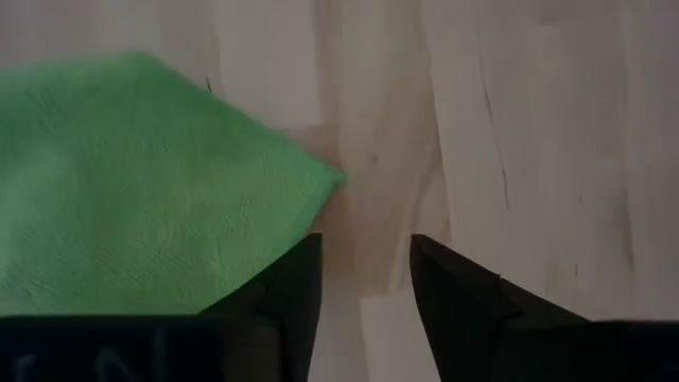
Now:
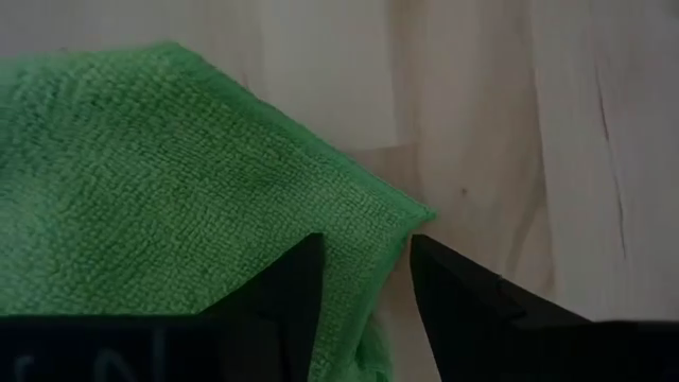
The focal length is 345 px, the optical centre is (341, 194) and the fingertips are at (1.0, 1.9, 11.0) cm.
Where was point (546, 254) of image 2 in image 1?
[443, 208]
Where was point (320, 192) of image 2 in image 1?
[259, 162]
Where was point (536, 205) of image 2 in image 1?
[433, 169]
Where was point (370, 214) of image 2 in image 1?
[299, 178]
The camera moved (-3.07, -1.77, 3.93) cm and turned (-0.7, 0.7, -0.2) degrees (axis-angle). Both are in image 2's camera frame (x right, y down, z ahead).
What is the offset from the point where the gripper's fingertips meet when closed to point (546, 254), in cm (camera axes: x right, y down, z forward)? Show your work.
Same point in image 1: (443, 208)
Lens distortion: small
Corrected for the turn = (443, 208) rotated by (0.7, -0.7, 0.2) degrees = (438, 204)
Disparity in x = 438 - 546 = -108 px
Pixels from centre = 438 - 341 = 97 px
Depth = (focal length × move right - pixels from centre × move ahead) / disparity = (345 × (-3.07) - 97 × 3.93) / (-108) = (-1059.15 - 381.21) / (-108) = -1440.36 / (-108) = 13.3 cm
Right of the camera = (x - centre x) × depth / focal length = (546 - 341) × 13.3 / 345 = 7.9 cm
Down from the camera = (y - centre y) × depth / focal length = (254 - 194) × 13.3 / 345 = 2.3 cm
Offset = (right, down, depth) - fingertips = (7.9, 2.3, 13.3) - (1.0, 1.9, 11.0) = (6.9, 0.4, 2.3) cm
Would closing now pinch that exact spot? no
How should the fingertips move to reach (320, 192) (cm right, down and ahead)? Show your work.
Same point in image 1: (259, 162)
Lens distortion: small
Corrected for the turn = (259, 162) rotated by (0.7, -0.7, 0.2) degrees = (255, 157)
Disparity in x = 255 - 320 = -65 px
Pixels from centre = 255 - 341 = -86 px
Depth = (focal length × move right - pixels from centre × move ahead) / disparity = (345 × (-3.07) - (-86) × 3.93) / (-65) = (-1059.15 - (-337.98)) / (-65) = -721.17 / (-65) = 11.1 cm
Right of the camera = (x - centre x) × depth / focal length = (320 - 341) × 11.1 / 345 = -0.7 cm
Down from the camera = (y - centre y) × depth / focal length = (192 - 194) × 11.1 / 345 = -0.1 cm
Offset = (right, down, depth) - fingertips = (-0.7, -0.1, 11.1) - (1.0, 1.9, 11.0) = (-1.7, -2.0, 0.1) cm
Would closing now pinch that exact spot? maybe
